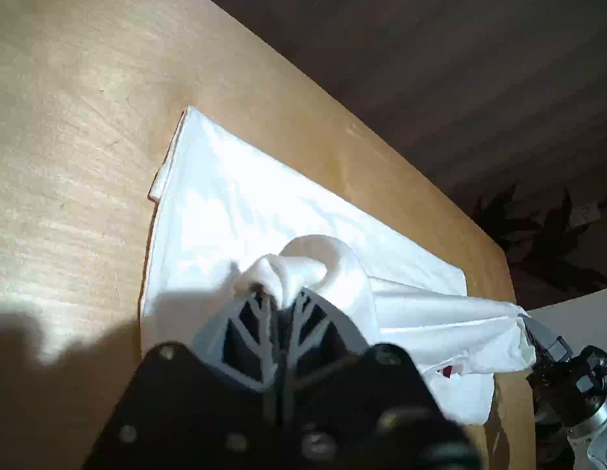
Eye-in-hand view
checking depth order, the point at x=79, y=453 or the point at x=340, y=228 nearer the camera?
The point at x=79, y=453, it seems.
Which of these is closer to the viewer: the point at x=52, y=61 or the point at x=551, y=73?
The point at x=52, y=61 is closer.
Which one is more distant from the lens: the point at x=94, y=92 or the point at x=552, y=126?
That would be the point at x=552, y=126.
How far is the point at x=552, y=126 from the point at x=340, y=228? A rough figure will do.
They're about 49 inches apart.
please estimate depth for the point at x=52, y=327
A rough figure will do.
Depth: 6 inches.
